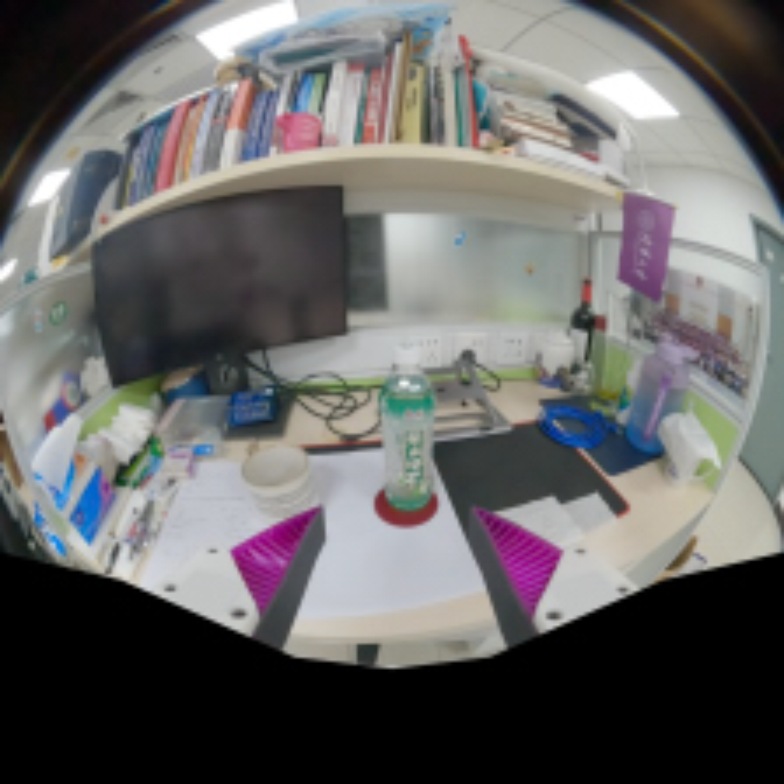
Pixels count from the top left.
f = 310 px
depth check: the red disc at (386, 509) vs the bottle at (407, 397), which is farther the red disc
open gripper how much for the bottle at (407, 397) (mm)? 52 mm
